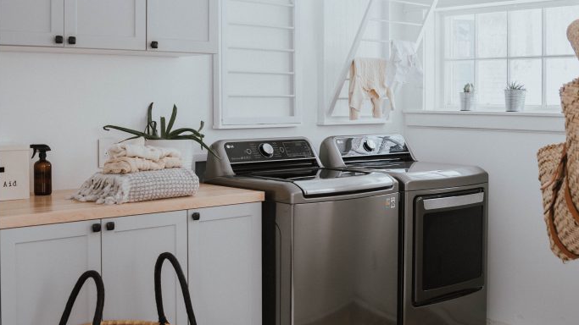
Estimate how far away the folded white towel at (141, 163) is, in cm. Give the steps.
Edges: (103, 165), (181, 162)
True size ~ 31.6 cm
Size in pixels = sqrt((181 - 103)**2 + (165 - 162)**2) = 78 px
Focal length ~ 730 px
Distance from the camera = focal length * true size / size in pixels = 730 * 31.6 / 78 = 295.7 cm
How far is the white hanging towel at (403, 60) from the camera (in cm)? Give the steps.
Edges: (400, 40), (400, 86)
True size ~ 27.7 cm
Size in pixels = 86 - 40 = 46 px
Distance from the camera = focal length * true size / size in pixels = 730 * 27.7 / 46 = 439.6 cm
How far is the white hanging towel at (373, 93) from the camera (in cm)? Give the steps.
Edges: (373, 58), (373, 119)
True size ~ 35.9 cm
Size in pixels = 119 - 58 = 61 px
Distance from the camera = focal length * true size / size in pixels = 730 * 35.9 / 61 = 429.6 cm
